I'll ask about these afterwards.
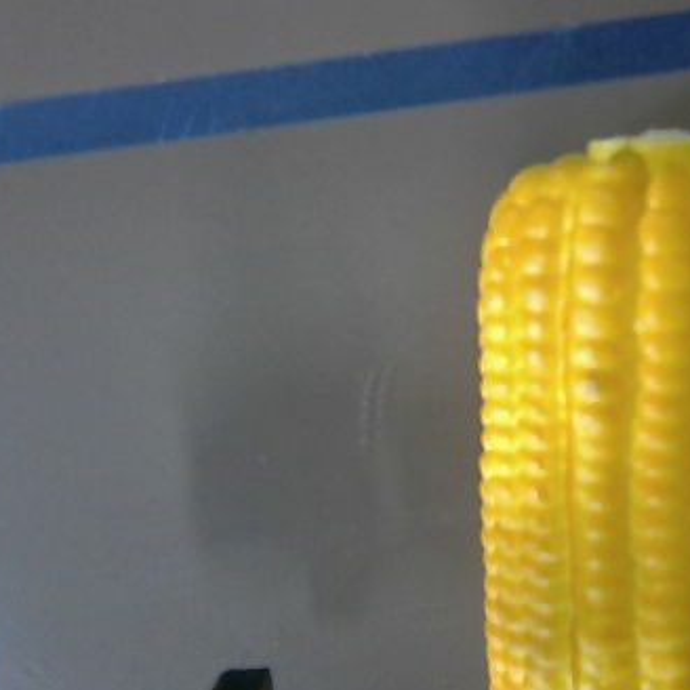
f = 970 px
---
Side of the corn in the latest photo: right.
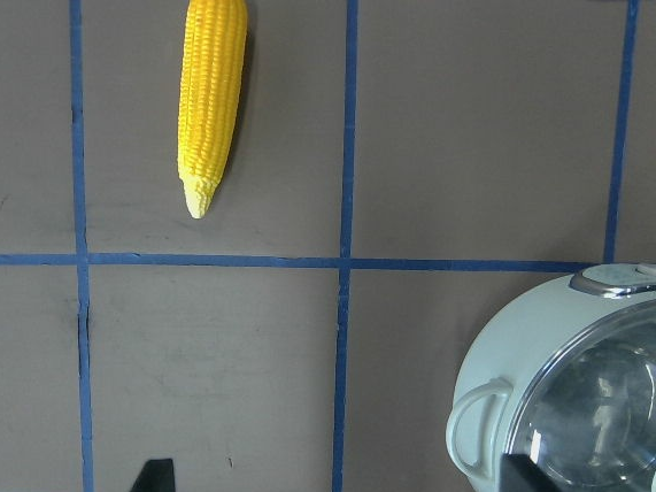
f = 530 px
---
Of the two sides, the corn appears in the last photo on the left.
